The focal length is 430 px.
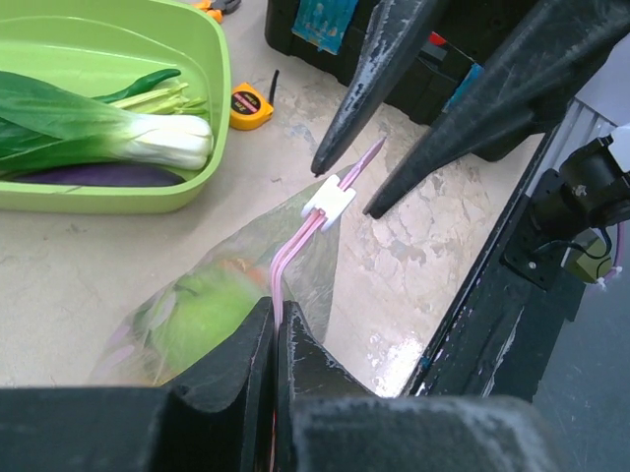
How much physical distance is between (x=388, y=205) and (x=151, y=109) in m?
0.437

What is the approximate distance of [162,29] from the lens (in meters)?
0.523

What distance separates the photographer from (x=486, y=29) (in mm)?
154

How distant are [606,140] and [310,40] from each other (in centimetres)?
36.2

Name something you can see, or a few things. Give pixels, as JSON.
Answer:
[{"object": "white slider", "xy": [330, 197]}, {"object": "thin pinkish zipper strip", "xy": [297, 241]}]

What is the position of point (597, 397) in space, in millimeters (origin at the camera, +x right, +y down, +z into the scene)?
(319, 183, 485)

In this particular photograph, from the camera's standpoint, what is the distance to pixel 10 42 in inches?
19.85

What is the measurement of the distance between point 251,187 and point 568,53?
1.389ft

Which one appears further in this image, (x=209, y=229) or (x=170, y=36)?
(x=170, y=36)

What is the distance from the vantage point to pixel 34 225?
16.58 inches

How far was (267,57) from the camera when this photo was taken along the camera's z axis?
611 mm

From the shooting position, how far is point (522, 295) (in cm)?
52.4

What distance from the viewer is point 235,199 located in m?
0.494

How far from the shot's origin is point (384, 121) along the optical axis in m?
0.610

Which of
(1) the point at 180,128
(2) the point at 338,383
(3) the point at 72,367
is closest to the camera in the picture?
(2) the point at 338,383

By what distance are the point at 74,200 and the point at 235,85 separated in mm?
282

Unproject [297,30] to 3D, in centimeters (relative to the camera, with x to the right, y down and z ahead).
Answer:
(-2.3, -26.5, 54.6)

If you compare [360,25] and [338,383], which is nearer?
[338,383]
